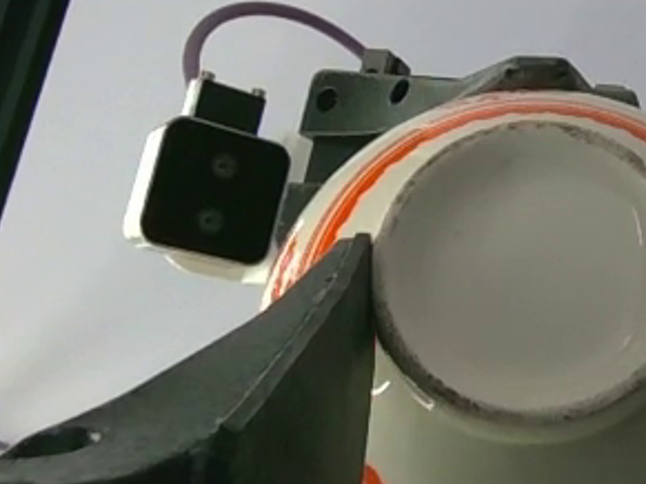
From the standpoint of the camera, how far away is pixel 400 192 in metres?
0.148

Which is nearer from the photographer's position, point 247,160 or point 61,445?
point 61,445

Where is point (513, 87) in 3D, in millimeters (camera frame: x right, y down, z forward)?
(41, -33, 201)

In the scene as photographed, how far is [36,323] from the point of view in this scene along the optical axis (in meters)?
1.116

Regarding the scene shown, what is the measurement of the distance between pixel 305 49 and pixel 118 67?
20.7cm

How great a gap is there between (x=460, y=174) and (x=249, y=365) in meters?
0.056

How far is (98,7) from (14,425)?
448 millimetres

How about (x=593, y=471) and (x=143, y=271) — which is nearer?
(x=593, y=471)

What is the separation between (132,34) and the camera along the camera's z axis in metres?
1.064

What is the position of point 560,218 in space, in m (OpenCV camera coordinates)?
(0.034, -0.003, 0.136)

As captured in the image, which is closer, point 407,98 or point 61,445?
point 61,445

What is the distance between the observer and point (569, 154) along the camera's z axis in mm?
138

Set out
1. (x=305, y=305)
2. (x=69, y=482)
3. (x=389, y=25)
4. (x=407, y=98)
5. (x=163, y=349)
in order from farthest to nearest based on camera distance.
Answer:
(x=163, y=349) > (x=389, y=25) > (x=407, y=98) > (x=305, y=305) > (x=69, y=482)

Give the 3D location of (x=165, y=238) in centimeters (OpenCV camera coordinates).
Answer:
(-4.6, -0.2, 31.7)

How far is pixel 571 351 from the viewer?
0.130 m

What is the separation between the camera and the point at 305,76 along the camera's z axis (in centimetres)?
99.5

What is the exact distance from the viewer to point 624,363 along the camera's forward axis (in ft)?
0.415

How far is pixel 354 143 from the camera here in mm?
286

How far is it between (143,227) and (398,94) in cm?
9.2

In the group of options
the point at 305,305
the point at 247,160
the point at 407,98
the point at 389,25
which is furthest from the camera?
the point at 389,25

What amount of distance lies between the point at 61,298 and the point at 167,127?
2.687 ft

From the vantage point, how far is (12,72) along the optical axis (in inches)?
111.92

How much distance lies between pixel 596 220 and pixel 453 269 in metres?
0.022
